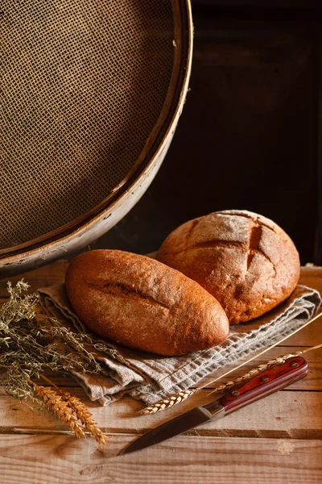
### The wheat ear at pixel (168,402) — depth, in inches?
37.6 in

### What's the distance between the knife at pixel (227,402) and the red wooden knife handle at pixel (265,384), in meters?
0.049 m

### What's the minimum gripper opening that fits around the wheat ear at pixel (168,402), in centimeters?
1.1 cm

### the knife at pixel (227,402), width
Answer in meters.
0.021 m

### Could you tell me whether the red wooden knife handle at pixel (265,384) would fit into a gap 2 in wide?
yes

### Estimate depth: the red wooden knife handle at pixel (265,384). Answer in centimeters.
96.7 cm

